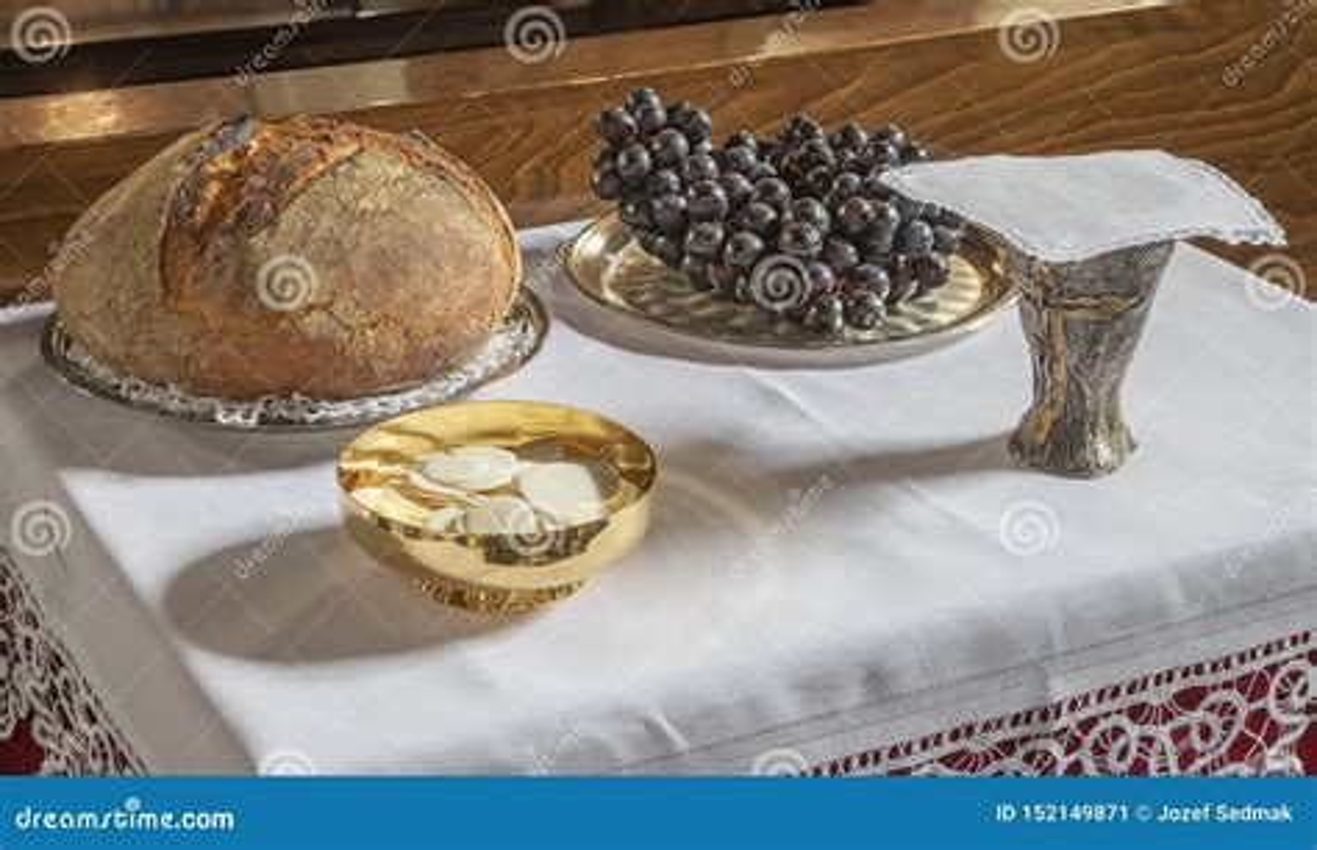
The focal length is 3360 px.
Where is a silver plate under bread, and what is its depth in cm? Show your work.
Position in the image: (298, 406)
Edge pixels: (65, 379), (537, 351)
Apparent size = sqrt((537 - 65)^2 + (379 - 351)^2) = 473 px
True size ≈ 24.9 cm
Depth = focal length * true size / apparent size = 3360 * 24.9 / 473 = 176.9 cm
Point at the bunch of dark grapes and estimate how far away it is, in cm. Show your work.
Position in the image: (776, 212)
Edge pixels: (595, 154), (948, 268)
Apparent size = sqrt((948 - 595)^2 + (268 - 154)^2) = 371 px
True size ≈ 20.4 cm
Depth = focal length * true size / apparent size = 3360 * 20.4 / 371 = 184.8 cm
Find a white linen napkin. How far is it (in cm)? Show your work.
Position in the image: (1090, 201)
Edge pixels: (882, 179), (1279, 226)
Apparent size = sqrt((1279 - 882)^2 + (226 - 179)^2) = 400 px
True size ≈ 20.1 cm
Depth = focal length * true size / apparent size = 3360 * 20.1 / 400 = 168.8 cm
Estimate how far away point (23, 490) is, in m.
1.751
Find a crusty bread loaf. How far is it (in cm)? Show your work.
Position in the image: (293, 262)
Edge pixels: (59, 273), (515, 251)
Apparent size = sqrt((515 - 59)^2 + (273 - 251)^2) = 457 px
True size ≈ 23.6 cm
Depth = focal length * true size / apparent size = 3360 * 23.6 / 457 = 173.5 cm
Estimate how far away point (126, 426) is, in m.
1.748
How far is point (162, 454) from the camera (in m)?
1.716
